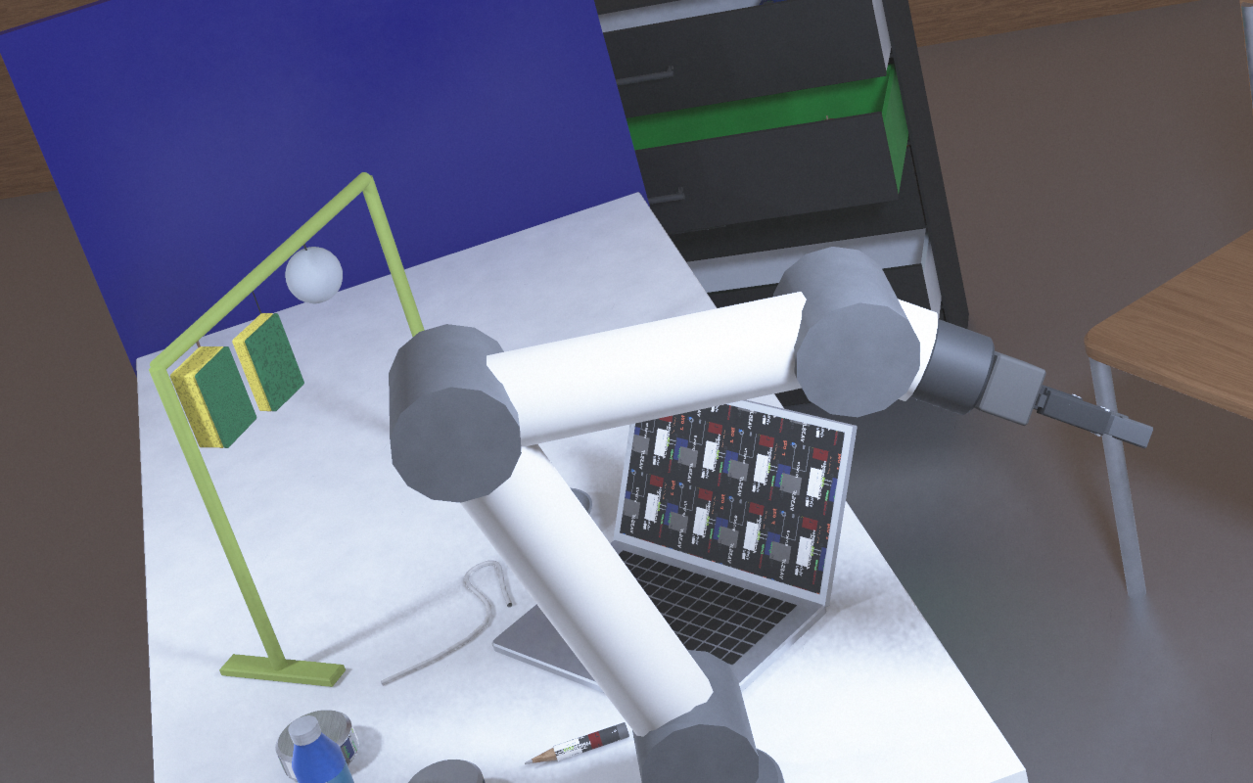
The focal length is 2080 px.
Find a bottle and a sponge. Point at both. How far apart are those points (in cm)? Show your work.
Bottle: pixel (316, 755), depth ≈ 206.4 cm
Sponge: pixel (268, 362), depth ≈ 233.9 cm
Difference in the image plane ≈ 40.4 cm
Depth difference = 233.9 - 206.4 = 27.5 cm
Straight-line distance = √(difference in the image plane² + depth difference²) = √(40.4² + 27.5²) = 48.9 cm
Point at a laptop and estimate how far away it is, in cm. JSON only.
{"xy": [721, 533], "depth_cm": 234.0}
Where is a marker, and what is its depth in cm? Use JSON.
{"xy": [582, 744], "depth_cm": 213.5}
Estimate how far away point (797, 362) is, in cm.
177.3
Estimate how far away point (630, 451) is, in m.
2.440
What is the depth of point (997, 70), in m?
5.106
